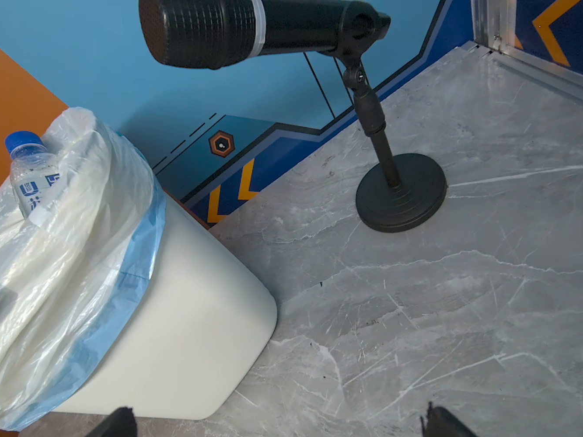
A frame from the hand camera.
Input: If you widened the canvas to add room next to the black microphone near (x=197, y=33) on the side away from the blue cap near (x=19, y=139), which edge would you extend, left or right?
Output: right
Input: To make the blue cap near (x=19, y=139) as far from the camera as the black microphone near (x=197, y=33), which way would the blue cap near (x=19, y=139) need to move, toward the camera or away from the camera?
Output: toward the camera
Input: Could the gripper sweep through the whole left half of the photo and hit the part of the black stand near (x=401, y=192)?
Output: no
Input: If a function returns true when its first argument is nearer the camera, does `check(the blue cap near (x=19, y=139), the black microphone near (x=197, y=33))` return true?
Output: no
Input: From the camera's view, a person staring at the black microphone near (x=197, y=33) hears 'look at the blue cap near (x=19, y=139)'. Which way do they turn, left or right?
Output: left
